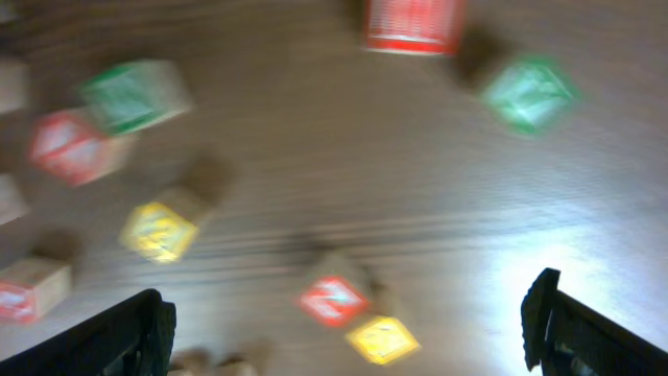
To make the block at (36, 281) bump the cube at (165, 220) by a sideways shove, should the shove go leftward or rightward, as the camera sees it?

rightward

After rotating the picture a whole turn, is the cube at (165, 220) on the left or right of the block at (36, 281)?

right

